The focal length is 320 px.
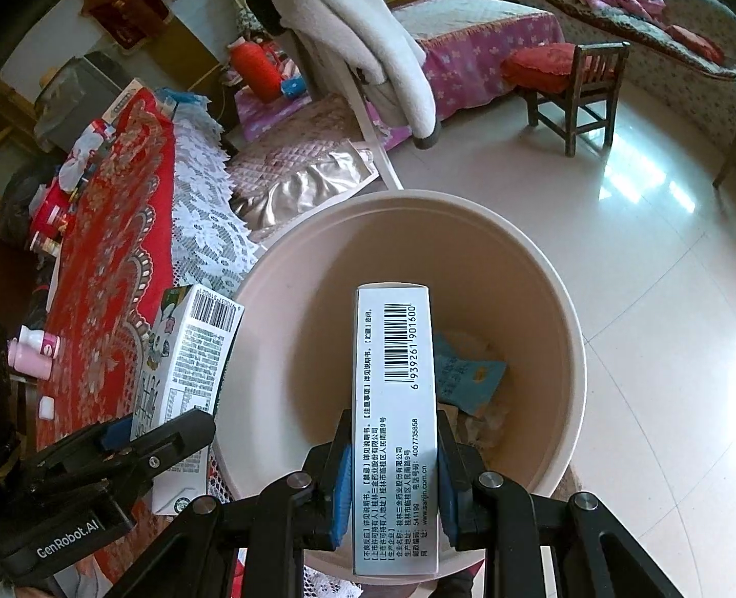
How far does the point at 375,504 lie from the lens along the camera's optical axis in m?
0.08

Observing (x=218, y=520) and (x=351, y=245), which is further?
(x=351, y=245)

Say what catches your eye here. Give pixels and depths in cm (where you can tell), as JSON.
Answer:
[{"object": "medicine box", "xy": [392, 428], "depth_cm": 9.3}, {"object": "trash bin", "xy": [564, 305], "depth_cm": 14.7}, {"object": "blue wrapper", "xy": [467, 376], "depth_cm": 36.7}, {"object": "lace edging", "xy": [205, 233]}]

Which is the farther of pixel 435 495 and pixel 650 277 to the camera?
pixel 650 277

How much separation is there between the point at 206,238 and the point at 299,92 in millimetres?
893

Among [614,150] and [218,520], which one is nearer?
[218,520]

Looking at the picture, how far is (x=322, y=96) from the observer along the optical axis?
2.830 ft

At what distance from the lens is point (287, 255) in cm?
25.6

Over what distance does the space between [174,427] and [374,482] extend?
9.5 centimetres

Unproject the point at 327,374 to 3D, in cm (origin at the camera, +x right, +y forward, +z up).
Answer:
(-4.8, 36.0, -8.7)

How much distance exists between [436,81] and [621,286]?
102.4cm

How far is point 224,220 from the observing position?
50.4 centimetres

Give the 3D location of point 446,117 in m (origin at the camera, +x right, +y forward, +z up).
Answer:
(0.326, 1.206, 0.819)

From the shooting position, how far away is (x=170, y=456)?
0.11 metres

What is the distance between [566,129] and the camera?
2.874 feet

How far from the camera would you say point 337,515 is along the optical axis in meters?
0.07

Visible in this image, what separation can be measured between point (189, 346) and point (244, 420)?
13.1 cm

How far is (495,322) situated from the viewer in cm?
29.3
